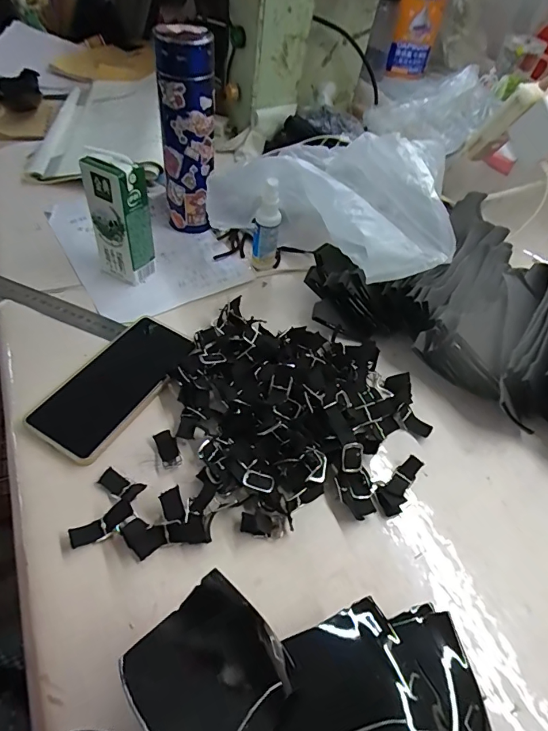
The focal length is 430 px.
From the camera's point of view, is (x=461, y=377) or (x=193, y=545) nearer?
(x=193, y=545)

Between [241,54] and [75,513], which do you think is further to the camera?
[241,54]

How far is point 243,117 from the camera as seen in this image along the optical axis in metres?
0.787

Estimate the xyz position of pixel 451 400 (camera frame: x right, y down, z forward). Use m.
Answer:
(0.186, 0.037, 0.454)

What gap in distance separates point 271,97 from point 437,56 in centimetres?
49.9

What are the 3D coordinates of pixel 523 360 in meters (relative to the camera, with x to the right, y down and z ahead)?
(0.242, -0.005, 0.420)

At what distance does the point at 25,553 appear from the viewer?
0.319 m

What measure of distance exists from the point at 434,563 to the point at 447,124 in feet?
2.431

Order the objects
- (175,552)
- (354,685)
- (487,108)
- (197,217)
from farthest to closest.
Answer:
1. (487,108)
2. (197,217)
3. (175,552)
4. (354,685)

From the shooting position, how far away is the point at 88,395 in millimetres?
401

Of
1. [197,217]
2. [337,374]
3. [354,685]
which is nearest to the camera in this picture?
[354,685]

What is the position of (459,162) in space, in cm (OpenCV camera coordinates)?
(32.0, -35.1, 74.8)

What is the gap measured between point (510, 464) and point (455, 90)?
2.186ft

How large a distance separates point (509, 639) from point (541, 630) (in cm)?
2.8

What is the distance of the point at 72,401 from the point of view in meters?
0.397

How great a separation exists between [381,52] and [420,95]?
0.236m

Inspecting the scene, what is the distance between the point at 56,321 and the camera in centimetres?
47.3

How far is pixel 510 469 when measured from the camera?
410mm

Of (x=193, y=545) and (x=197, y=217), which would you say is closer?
(x=193, y=545)

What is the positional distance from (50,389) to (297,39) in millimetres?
660

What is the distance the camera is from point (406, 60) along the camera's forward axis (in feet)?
3.095

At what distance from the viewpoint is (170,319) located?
498 mm

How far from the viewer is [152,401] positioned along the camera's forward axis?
413 millimetres
